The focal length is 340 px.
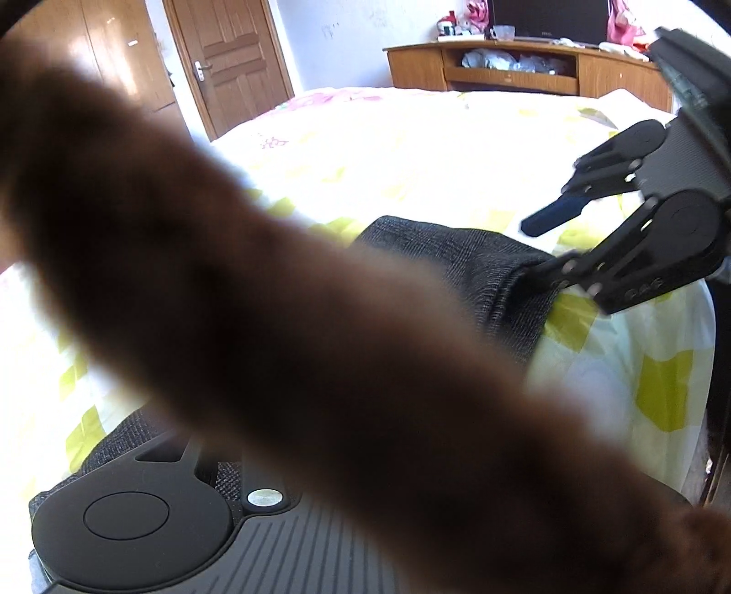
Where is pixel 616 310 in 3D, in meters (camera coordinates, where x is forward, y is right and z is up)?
(0.151, 0.137, 0.003)

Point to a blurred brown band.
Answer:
(320, 343)

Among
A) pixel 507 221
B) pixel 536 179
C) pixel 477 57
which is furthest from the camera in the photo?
pixel 477 57

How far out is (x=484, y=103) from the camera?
65.5 cm

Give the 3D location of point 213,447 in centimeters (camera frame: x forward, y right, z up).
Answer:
(6.9, -3.4, -3.0)

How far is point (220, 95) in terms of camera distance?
224.0 cm

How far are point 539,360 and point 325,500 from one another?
157mm

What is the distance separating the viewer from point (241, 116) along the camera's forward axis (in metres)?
2.469

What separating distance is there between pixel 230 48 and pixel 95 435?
3113 millimetres

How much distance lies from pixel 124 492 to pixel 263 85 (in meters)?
3.293

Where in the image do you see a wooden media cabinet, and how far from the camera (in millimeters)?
[525,69], 994 millimeters

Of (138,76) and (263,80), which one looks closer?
(138,76)

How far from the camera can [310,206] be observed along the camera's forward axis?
388mm

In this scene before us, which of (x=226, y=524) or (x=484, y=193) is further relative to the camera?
(x=484, y=193)

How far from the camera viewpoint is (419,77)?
135.4 centimetres

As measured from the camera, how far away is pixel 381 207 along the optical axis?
0.357 m

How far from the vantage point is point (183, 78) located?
6.366ft

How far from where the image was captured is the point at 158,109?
1584 mm

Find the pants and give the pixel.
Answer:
[457,255]
